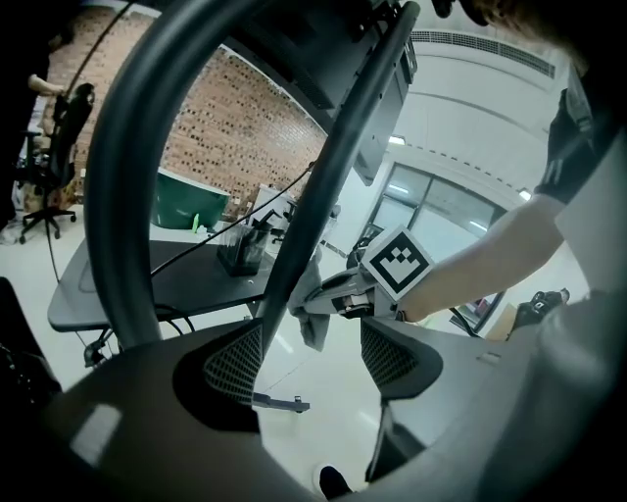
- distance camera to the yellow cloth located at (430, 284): not in frame
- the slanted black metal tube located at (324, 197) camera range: 0.20 m
